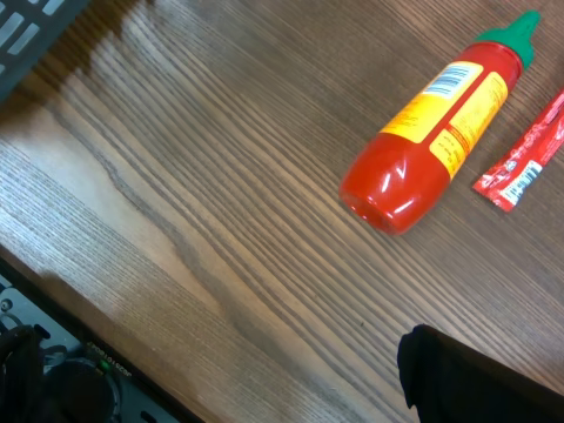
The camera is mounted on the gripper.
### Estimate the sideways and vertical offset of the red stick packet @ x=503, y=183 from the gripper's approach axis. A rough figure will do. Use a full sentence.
It's 212mm to the right and 35mm down in the gripper's frame.

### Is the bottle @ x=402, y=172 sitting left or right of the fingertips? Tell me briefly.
Right, no doubt.

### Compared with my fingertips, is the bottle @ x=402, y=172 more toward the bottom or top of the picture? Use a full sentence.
The bottle @ x=402, y=172 is nearer the top of the picture than the fingertips.

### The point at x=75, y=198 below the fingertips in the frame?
No.

